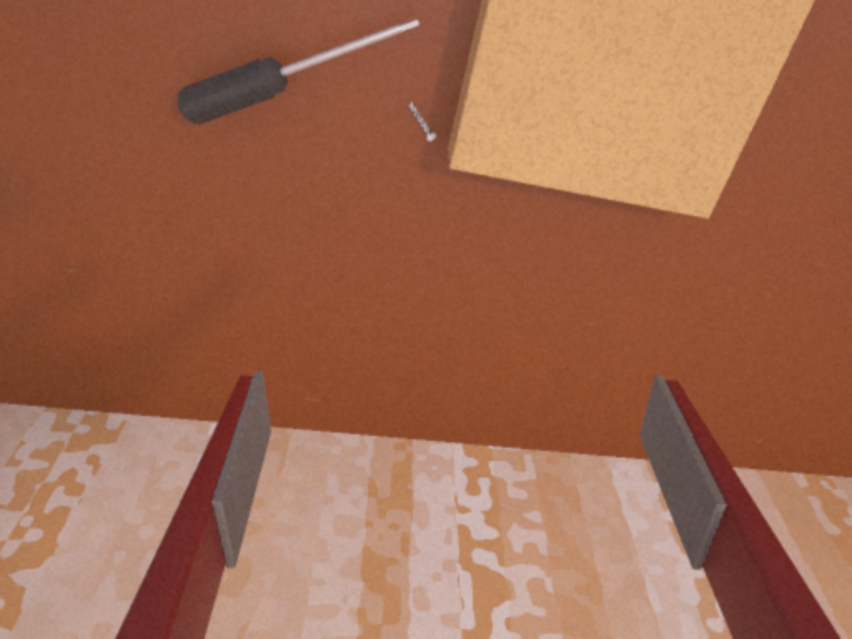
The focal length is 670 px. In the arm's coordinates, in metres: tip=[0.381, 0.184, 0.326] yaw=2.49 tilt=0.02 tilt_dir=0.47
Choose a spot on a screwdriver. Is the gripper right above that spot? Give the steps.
Screwdriver: at (262, 79)
Going straight down, the gripper lands at: (437, 64)
Error right in the picture: about -0.098 m
Error up in the picture: about -0.005 m
Picture right, in the arm's axes = (cos(yaw), sin(yaw)) = (cos(2.49), sin(2.49)) = (-0.795, 0.606)
Picture up, in the arm's axes = (-sin(yaw), cos(yaw)) = (-0.606, -0.795)
Move = error right * picture right + error up * picture up = -0.098 * (-0.795, 0.606) + (-0.005) * (-0.606, -0.795) = (0.081, -0.055) m
New position = tip + move = (0.381, 0.184) + (0.081, -0.055) = (0.462, 0.129) m
Length of the move = sqrt(0.081^2 + (-0.055)^2) = 0.098 m
Lined up (within 0.02 m)? 0.098 >= 0.02, so no
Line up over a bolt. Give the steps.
Bolt: at (423, 123)
Going straight down, the gripper lands at: (437, 64)
Error right in the picture: about -0.008 m
Error up in the picture: about -0.035 m
Picture right, in the arm's axes = (cos(yaw), sin(yaw)) = (cos(2.49), sin(2.49)) = (-0.795, 0.606)
Picture up, in the arm's axes = (-sin(yaw), cos(yaw)) = (-0.606, -0.795)
Move = error right * picture right + error up * picture up = -0.008 * (-0.795, 0.606) + (-0.035) * (-0.606, -0.795) = (0.028, 0.023) m
New position = tip + move = (0.381, 0.184) + (0.028, 0.023) = (0.409, 0.207) m
Length of the move = sqrt(0.028^2 + 0.023^2) = 0.036 m
Already lined up (within 0.02 m)? 0.036 >= 0.02, so no
